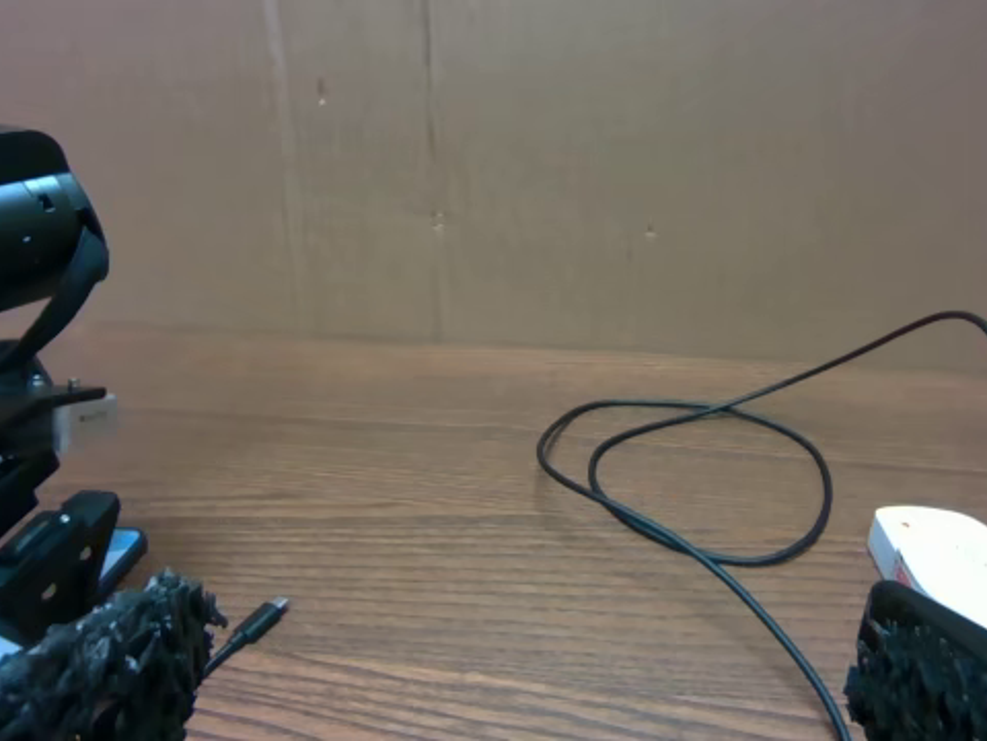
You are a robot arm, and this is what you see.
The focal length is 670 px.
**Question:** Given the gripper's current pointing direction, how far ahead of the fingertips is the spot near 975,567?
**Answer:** 16.6 cm

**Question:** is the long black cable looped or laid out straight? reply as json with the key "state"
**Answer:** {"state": "looped"}

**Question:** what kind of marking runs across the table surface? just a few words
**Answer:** streaky horizontal grain lines

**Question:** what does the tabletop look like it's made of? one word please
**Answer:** wood

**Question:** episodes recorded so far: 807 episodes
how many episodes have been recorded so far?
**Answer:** 807 episodes have been recorded so far.

